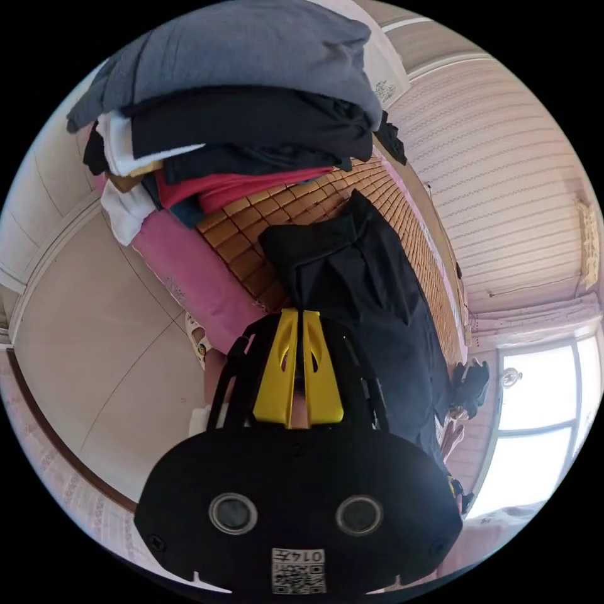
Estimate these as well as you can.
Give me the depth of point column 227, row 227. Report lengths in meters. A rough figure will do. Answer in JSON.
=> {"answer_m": 0.22}
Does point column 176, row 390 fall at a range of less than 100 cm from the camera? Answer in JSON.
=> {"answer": true}
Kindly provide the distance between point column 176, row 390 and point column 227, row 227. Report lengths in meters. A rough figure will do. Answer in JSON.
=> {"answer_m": 0.76}
